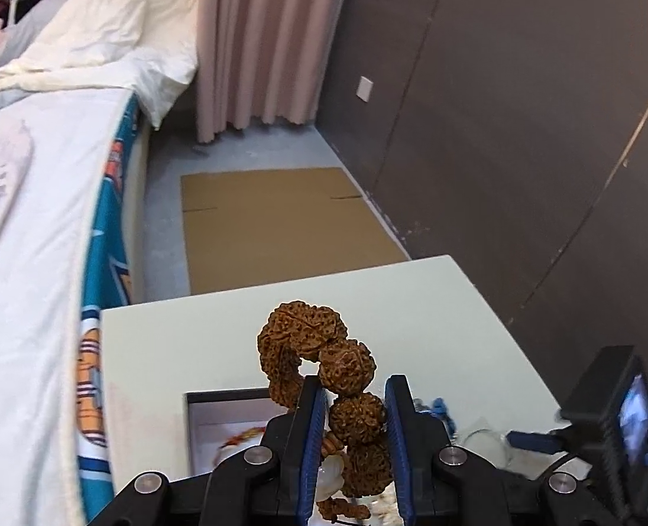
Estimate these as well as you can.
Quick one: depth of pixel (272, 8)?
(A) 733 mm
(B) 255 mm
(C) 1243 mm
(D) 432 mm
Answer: (C)
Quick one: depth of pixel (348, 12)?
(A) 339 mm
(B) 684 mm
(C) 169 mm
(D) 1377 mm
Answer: (D)
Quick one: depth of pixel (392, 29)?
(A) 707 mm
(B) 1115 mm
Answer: (B)
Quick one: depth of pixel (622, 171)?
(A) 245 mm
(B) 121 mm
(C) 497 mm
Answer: (C)
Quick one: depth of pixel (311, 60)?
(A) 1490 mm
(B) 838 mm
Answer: (A)
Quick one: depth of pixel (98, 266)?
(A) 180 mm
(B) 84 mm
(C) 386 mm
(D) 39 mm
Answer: (C)
